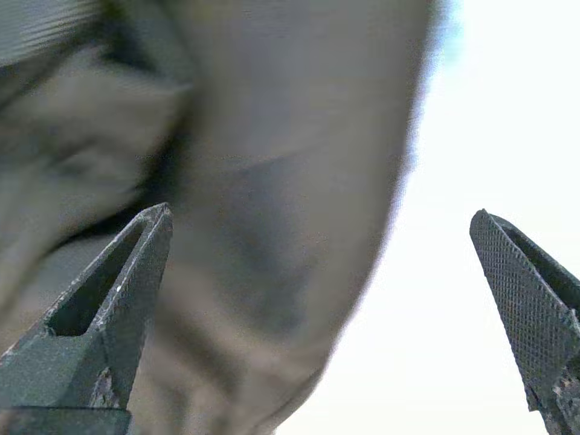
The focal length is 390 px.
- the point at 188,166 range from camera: 7.0 in
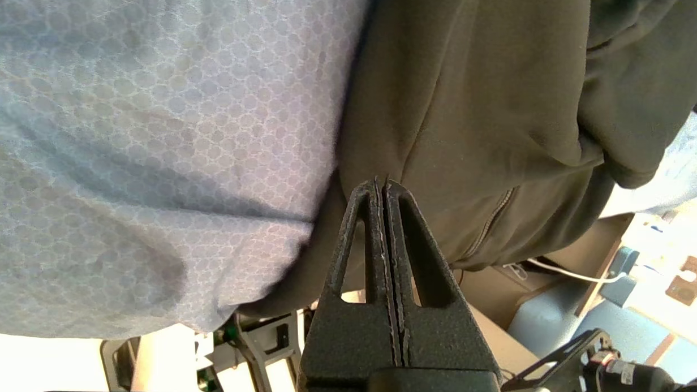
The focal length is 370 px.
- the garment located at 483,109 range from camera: 9.2 in
